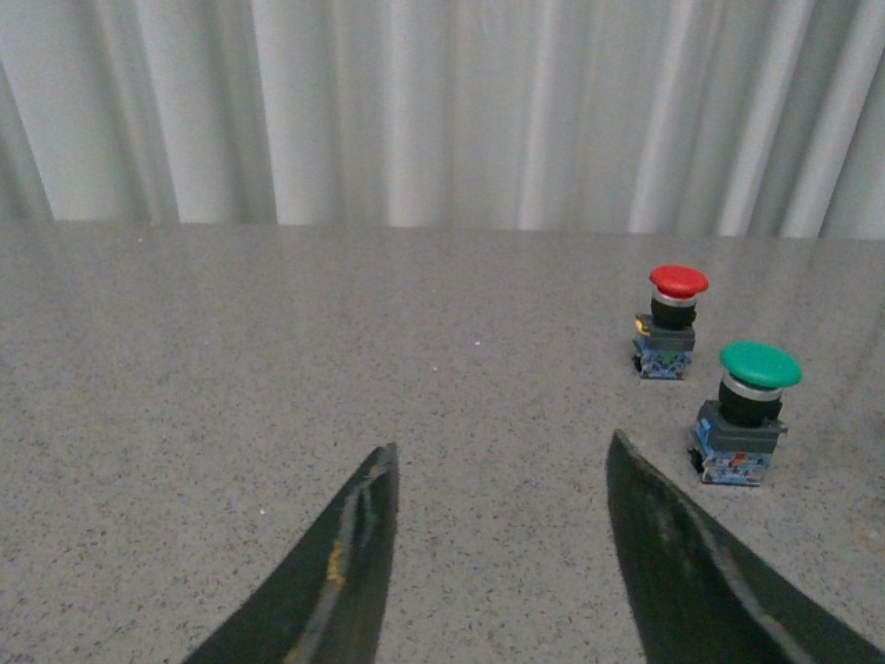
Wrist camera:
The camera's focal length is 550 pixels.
Does the green-capped pushbutton seen at (761, 365) lie on the left-hand or right-hand side of the gripper?
Answer: right
Based on this wrist cam shot, is the red-capped pushbutton seen at (681, 282) left of where the TCP is now?
Answer: no
Advance the TCP 0.2 meters along its approach direction: would it remain short of the red-capped pushbutton seen at (681, 282)?
Answer: yes
With 0.3 meters more along my pointing direction, would I still be short of the green-capped pushbutton seen at (761, 365)?
Answer: no
